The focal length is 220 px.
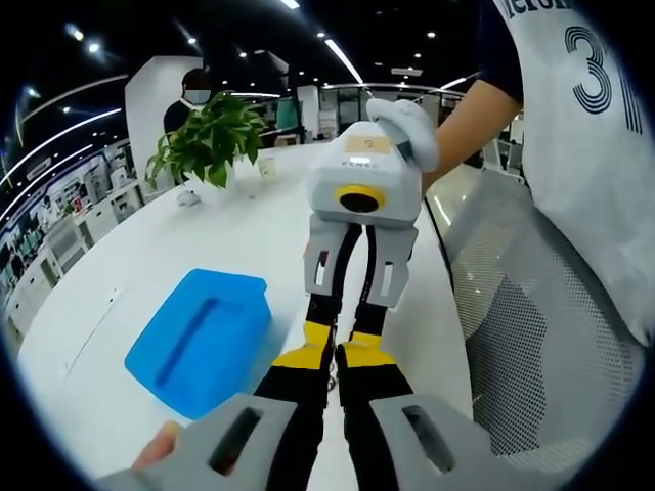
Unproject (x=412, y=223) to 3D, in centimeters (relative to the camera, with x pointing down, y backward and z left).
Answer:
(-1.7, -14.5, -5.7)

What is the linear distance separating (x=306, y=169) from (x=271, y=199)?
0.346 m

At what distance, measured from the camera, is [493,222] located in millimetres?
259

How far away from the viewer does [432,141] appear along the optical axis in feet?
0.345

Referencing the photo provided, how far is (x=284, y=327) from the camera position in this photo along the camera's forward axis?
23.7 cm

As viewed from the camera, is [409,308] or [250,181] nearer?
[409,308]

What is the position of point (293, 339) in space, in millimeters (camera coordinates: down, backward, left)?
(103, -223, 43)

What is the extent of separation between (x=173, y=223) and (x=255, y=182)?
1.157 feet

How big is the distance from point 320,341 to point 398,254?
8.7 centimetres

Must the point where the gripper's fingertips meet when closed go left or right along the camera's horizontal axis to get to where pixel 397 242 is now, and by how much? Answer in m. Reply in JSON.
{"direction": "right", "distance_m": 0.045}

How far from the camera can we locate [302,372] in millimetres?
78

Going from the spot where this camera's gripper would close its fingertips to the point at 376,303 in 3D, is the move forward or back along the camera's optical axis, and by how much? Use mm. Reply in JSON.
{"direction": "forward", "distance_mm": 34}

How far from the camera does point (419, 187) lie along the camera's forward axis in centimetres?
11.9

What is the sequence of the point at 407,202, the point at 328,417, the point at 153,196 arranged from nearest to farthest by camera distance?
1. the point at 407,202
2. the point at 328,417
3. the point at 153,196

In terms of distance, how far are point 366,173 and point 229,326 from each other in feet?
0.776

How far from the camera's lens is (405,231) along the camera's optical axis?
155mm

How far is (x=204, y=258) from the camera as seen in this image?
364 millimetres

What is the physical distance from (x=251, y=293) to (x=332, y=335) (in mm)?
130

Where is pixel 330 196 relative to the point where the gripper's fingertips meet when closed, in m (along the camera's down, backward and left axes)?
(-0.087, -0.007, 0.005)

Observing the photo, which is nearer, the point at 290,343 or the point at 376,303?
the point at 376,303

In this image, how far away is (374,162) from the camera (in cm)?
10.3

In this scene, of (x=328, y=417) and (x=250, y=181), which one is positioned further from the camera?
(x=250, y=181)

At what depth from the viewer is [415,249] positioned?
35.1 centimetres

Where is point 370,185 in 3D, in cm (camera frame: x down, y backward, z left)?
(-3.2, -10.7, -2.0)

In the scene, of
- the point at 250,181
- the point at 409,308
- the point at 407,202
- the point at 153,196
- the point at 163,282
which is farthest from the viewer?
the point at 153,196

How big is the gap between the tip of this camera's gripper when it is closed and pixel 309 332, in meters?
0.044

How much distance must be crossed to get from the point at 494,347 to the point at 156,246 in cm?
70.8
